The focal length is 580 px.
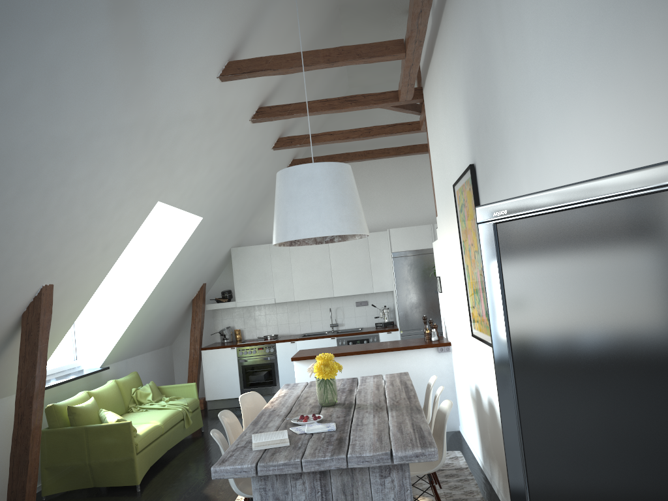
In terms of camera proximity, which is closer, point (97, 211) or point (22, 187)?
point (22, 187)

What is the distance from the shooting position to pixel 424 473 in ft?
11.6

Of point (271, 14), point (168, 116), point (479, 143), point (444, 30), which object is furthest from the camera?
point (271, 14)

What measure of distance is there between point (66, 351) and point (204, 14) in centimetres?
2480

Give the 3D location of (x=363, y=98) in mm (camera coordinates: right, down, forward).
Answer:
(316, -1623, 6165)

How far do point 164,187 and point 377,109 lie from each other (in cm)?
483

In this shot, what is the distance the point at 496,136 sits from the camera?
3062 millimetres

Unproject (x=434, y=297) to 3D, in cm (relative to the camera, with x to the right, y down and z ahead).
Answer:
(145, 68, 830)

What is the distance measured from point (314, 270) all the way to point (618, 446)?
8.02 meters

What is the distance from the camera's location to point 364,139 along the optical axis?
7.57 m

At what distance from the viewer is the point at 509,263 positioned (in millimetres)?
899

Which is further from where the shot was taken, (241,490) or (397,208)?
(397,208)

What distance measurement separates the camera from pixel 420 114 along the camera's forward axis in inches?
266

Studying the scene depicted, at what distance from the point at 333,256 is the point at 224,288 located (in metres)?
1.91

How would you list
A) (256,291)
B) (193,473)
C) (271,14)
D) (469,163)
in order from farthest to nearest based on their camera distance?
(256,291), (193,473), (271,14), (469,163)

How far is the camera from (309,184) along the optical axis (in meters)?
3.86

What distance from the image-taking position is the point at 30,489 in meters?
4.45

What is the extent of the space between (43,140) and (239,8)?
1945mm

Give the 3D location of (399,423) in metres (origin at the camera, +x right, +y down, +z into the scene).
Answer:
(0.38, 1.01, 3.38)

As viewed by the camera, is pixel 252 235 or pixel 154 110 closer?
pixel 154 110

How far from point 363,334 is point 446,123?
4.32 m

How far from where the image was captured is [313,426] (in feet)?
11.4

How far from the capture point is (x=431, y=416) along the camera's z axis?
4.43 meters
